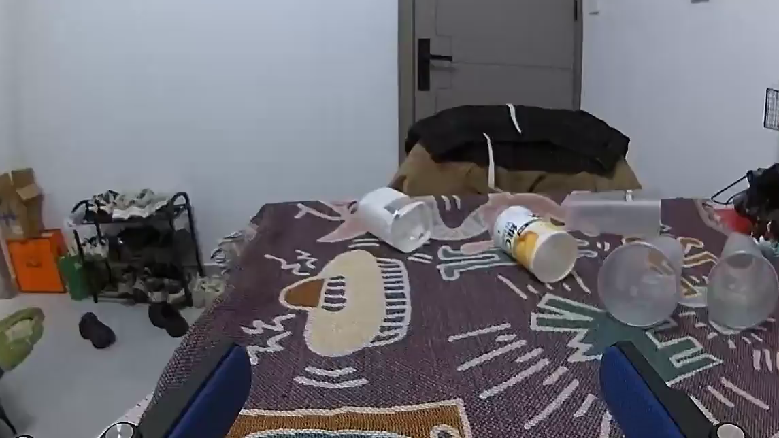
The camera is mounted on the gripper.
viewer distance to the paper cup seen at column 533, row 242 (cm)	46.5
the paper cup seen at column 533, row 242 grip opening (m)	0.062
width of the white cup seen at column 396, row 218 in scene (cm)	6.9
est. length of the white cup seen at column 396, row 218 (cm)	11.1
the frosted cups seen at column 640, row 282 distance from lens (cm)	37.9
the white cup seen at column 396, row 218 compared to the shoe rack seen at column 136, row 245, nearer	white cup
